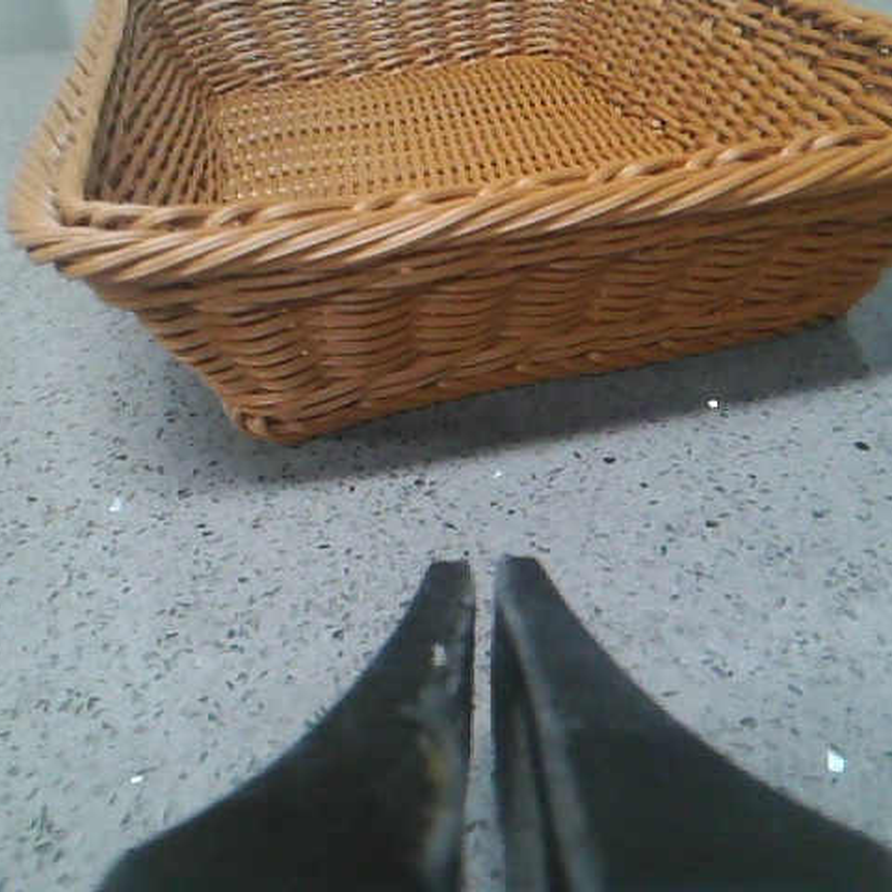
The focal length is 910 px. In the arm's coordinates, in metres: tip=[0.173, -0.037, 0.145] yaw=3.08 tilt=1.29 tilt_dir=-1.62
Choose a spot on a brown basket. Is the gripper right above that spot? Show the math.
Brown basket: at (370, 209)
Spot straight below the gripper: (472, 834)
Error right in the image: about -0.019 m
Error up in the image: about 0.087 m
Image right, in the arm's axes = (cos(yaw), sin(yaw)) = (cos(3.08), sin(3.08)) = (-0.998, 0.062)
Image up, in the arm's axes = (-sin(yaw), cos(yaw)) = (-0.062, -0.998)
Move = error right * image right + error up * image up = -0.019 * (-0.998, 0.062) + 0.087 * (-0.062, -0.998) = (0.014, -0.088) m
Target = tip + move = (0.173, -0.037) + (0.014, -0.088) = (0.187, -0.125) m
Distance to move = sqrt(0.014^2 + (-0.088)^2) = 0.089 m
Lined up (within 0.02 m)? 0.089 >= 0.02, so no
